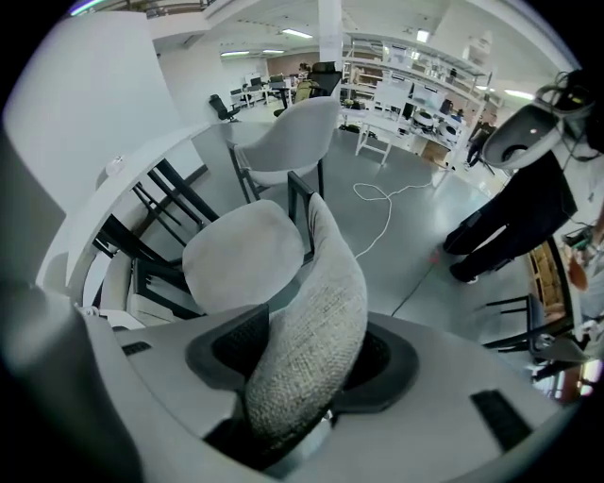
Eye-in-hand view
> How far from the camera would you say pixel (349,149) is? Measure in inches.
64
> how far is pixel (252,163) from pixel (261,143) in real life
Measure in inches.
4
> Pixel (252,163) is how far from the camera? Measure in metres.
0.51
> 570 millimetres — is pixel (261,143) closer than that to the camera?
Yes.
